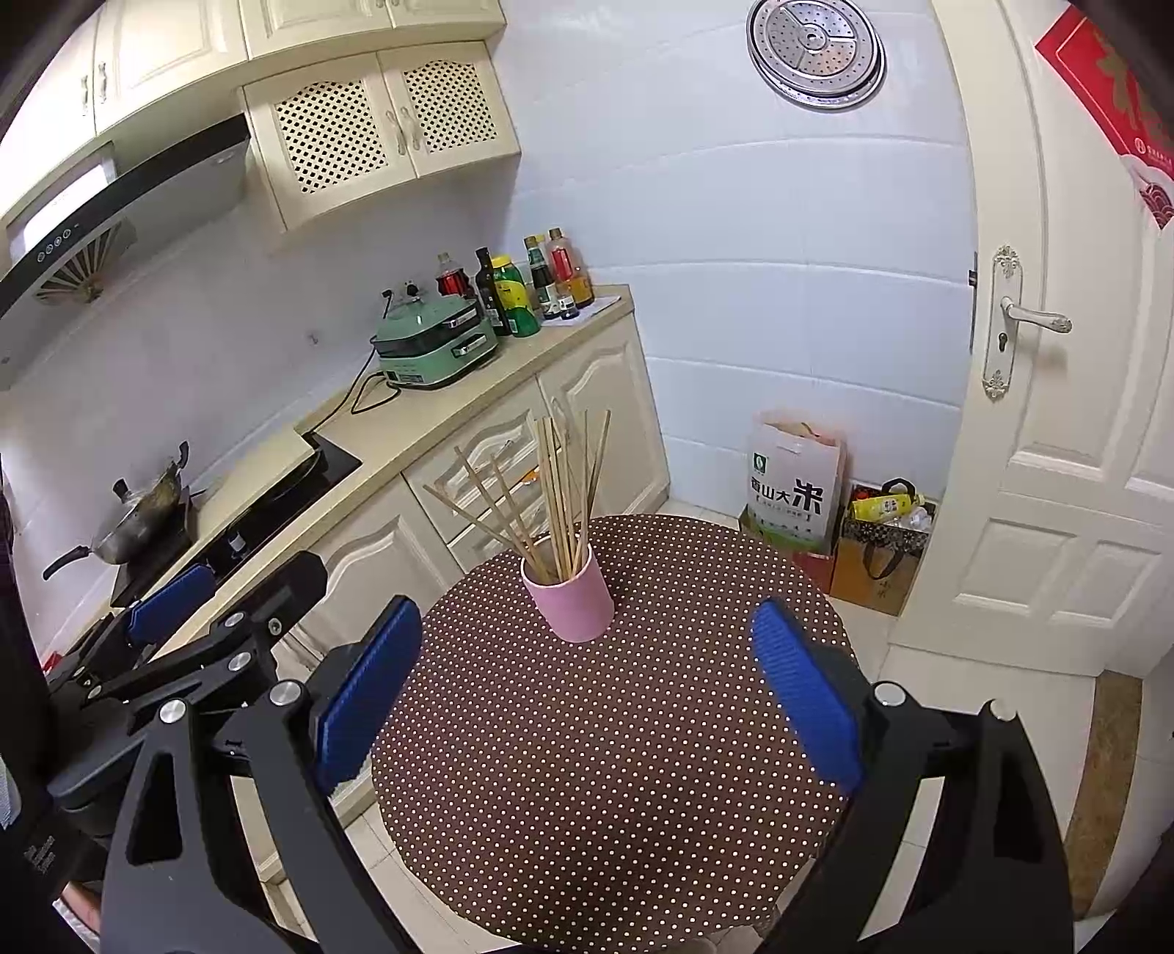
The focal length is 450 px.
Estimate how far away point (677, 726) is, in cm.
37.4
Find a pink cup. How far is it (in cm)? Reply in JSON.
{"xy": [577, 607], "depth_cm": 44.5}
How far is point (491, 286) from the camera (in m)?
1.104
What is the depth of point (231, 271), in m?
0.824
